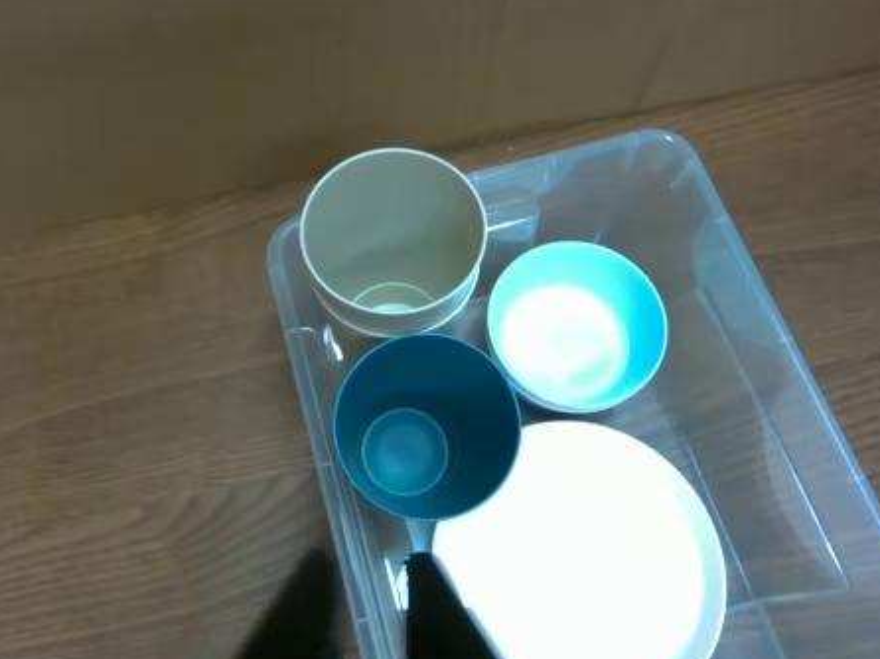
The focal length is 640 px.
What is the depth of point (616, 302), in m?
0.466
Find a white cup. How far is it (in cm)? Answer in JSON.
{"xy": [393, 227], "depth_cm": 38.5}
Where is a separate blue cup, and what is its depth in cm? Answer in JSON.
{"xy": [427, 417], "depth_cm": 47.1}
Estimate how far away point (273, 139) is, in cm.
50.3
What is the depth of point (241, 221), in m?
0.552
